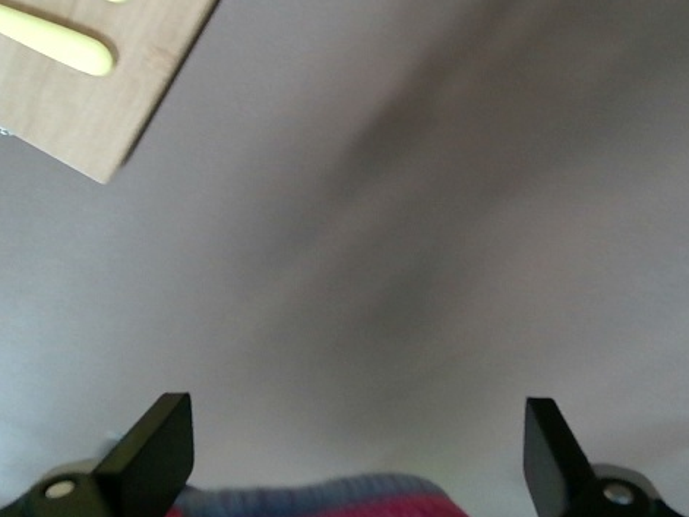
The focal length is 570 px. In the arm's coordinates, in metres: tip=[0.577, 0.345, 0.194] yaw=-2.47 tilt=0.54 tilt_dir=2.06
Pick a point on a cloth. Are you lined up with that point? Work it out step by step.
Cloth: pixel (369, 513)
Where the gripper would land: (413, 96)
Gap right in the image: about 0.002 m
Gap up in the image: about -0.045 m
Image right, in the arm's axes = (cos(yaw), sin(yaw)) = (cos(-2.47), sin(-2.47)) = (-0.783, -0.622)
Image up, in the arm's axes = (-sin(yaw), cos(yaw)) = (0.622, -0.783)
Move = gap right * image right + gap up * image up = 0.002 * (-0.783, -0.622) + (-0.045) * (0.622, -0.783) = (-0.030, 0.034) m
New position = tip + move = (0.577, 0.345) + (-0.030, 0.034) = (0.547, 0.379) m
Length of the move = sqrt((-0.030)^2 + 0.034^2) = 0.045 m
Lined up (within 0.02 m)? 0.045 >= 0.02, so no
